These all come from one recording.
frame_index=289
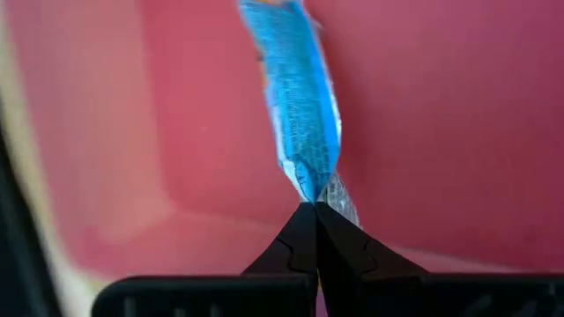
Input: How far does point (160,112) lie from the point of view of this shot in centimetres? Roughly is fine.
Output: 18 centimeters
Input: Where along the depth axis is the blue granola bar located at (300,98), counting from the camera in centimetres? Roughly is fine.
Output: 11 centimeters
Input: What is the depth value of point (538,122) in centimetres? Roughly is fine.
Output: 10 centimeters
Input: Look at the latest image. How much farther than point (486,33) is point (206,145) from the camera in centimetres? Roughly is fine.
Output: 7 centimeters
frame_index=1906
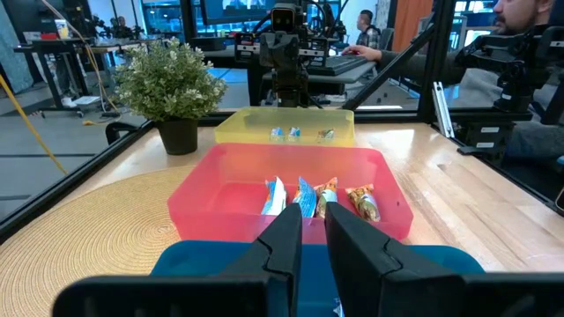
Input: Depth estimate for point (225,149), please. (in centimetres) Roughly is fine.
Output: 44 centimeters
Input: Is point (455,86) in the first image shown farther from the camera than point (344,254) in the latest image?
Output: yep
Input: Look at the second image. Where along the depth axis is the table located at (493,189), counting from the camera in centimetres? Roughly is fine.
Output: 44 centimeters
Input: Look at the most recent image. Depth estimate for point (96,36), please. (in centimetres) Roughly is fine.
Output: 364 centimeters
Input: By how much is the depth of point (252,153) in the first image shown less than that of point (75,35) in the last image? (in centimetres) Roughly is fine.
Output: 334 centimeters
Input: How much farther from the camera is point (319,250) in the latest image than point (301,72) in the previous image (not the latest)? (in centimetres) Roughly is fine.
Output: 12 centimeters
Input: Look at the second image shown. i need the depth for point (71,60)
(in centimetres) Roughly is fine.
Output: 356 centimeters
